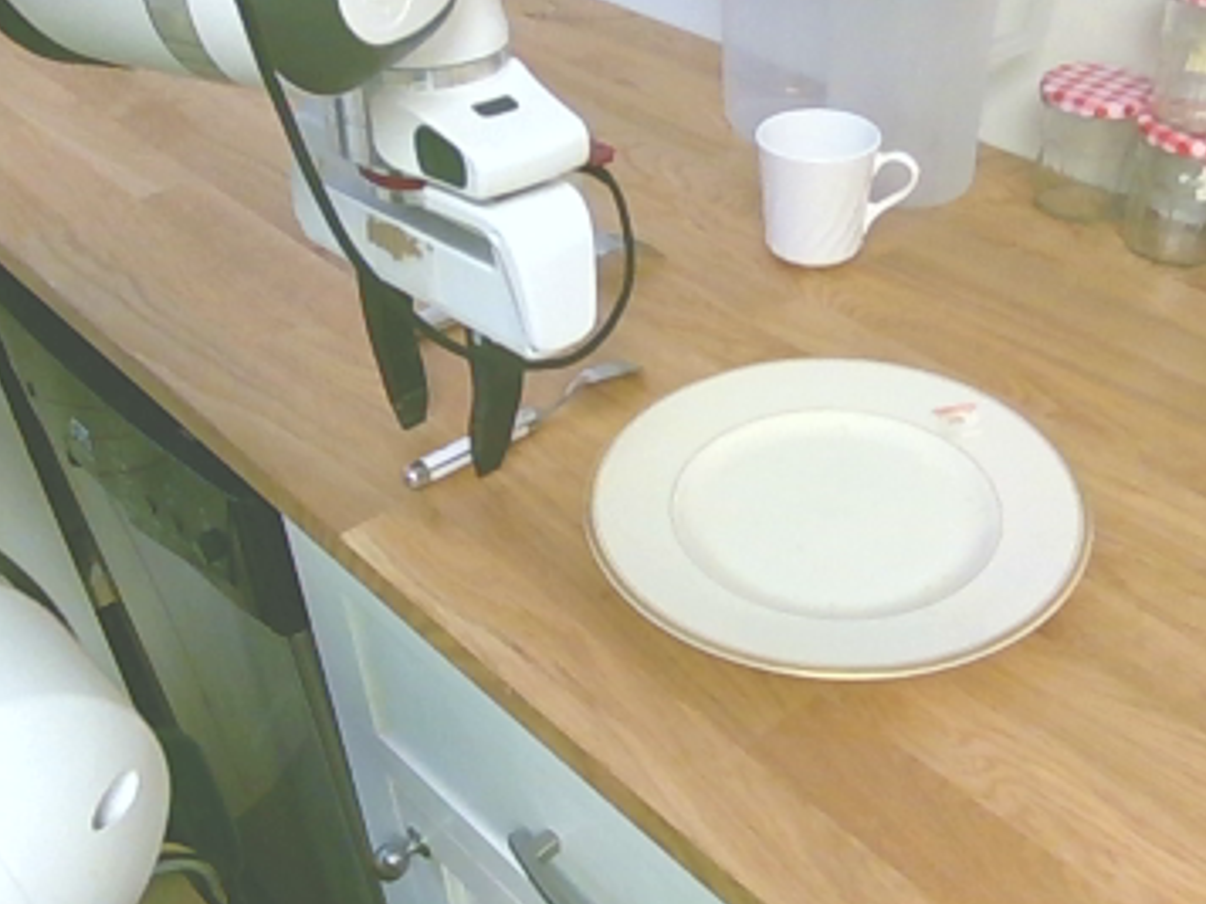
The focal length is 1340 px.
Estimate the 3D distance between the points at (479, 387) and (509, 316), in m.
0.07
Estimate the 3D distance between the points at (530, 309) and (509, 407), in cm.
9.7
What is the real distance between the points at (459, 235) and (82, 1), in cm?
18.0
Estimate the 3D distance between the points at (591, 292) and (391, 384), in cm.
17.0
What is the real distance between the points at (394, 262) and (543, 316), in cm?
10.9
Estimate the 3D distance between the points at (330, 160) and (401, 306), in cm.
8.3
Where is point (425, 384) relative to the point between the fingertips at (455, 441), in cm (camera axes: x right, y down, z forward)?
-2.0, -3.3, 1.3
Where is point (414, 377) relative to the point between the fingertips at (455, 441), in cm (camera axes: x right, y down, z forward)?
-2.4, -3.6, 0.6
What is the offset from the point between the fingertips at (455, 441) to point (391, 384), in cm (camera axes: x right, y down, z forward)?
-3.5, -3.1, -0.1
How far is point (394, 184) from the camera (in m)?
0.61
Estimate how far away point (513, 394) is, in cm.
67.6
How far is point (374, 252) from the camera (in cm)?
66.9
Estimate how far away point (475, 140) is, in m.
0.56
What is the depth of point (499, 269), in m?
0.60
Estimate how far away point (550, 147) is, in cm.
57.9
